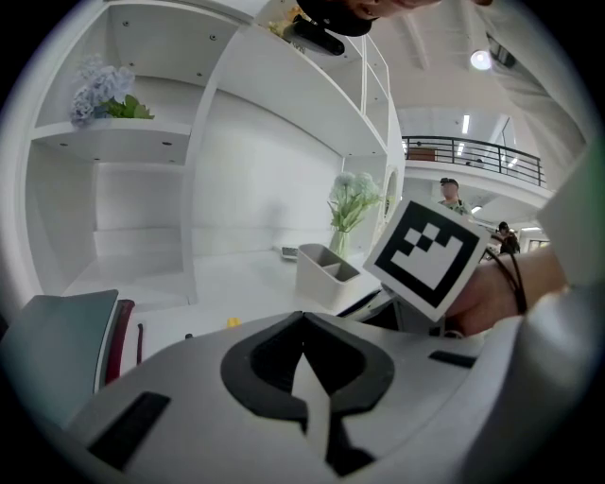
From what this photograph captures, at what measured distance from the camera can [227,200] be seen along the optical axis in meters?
0.402

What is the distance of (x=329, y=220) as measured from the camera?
778 mm

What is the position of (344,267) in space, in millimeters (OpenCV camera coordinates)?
(95, 56, 302)

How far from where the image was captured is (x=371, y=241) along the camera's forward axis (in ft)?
2.195

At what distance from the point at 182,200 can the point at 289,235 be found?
1.507ft

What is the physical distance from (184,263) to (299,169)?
53.1 cm

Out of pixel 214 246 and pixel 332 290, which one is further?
pixel 214 246

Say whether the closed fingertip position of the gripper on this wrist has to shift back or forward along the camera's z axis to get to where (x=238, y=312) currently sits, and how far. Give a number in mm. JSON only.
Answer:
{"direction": "forward", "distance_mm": 87}

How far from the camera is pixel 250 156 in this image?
0.410 meters

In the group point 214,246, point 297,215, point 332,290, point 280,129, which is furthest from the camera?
point 297,215

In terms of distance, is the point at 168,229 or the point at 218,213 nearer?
the point at 168,229

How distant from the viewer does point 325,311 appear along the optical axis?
0.234 metres

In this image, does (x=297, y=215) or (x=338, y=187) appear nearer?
(x=338, y=187)

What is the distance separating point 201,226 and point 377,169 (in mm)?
768

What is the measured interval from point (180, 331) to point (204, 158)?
1.355 feet

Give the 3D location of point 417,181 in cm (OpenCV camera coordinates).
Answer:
(337.8, -176.9, 328.3)

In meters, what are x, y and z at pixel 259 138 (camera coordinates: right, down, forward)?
(-0.139, -0.347, 0.408)

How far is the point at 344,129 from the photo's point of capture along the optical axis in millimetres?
452

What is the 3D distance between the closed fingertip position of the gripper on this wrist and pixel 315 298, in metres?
0.161

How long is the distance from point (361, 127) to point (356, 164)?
282 millimetres

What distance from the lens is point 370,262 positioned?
0.096m

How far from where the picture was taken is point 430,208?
0.234ft

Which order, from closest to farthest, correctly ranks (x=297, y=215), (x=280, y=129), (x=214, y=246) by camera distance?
(x=214, y=246), (x=280, y=129), (x=297, y=215)

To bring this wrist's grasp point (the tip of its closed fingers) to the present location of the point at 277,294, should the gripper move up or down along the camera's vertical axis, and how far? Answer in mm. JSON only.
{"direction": "down", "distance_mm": 49}

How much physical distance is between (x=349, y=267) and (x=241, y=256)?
1.035 feet

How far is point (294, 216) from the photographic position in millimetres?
603

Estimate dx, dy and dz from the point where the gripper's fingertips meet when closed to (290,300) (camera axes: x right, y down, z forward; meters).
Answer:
(-0.027, 0.056, 0.145)
